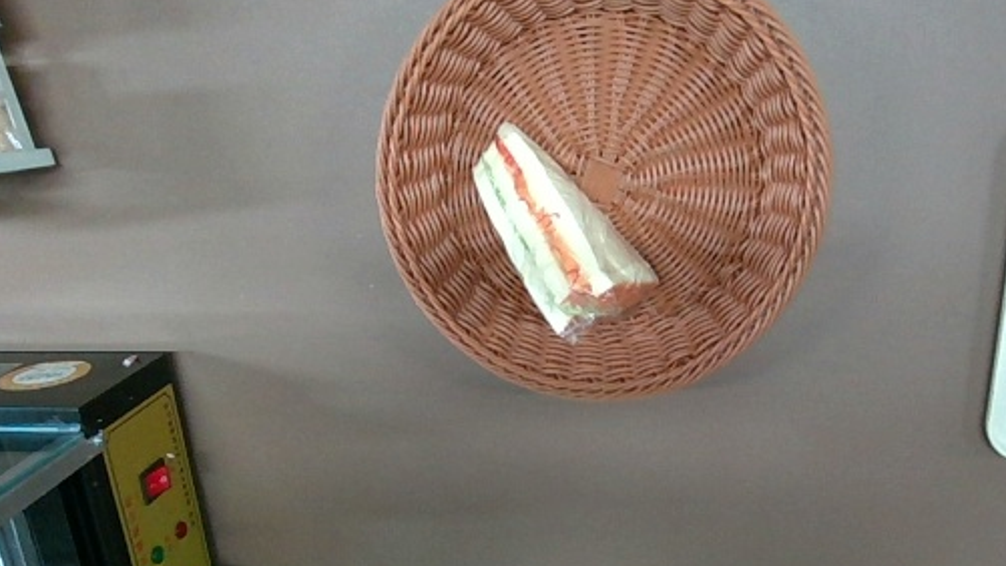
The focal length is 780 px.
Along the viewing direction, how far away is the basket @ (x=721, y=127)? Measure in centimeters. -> I'd estimate 52.7 cm.
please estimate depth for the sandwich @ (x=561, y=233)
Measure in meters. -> About 0.475 m from the camera.
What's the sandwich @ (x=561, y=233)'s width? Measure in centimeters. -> My estimate is 6.4 cm.
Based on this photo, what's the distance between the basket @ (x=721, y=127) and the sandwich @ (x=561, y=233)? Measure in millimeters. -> Just about 146 mm.
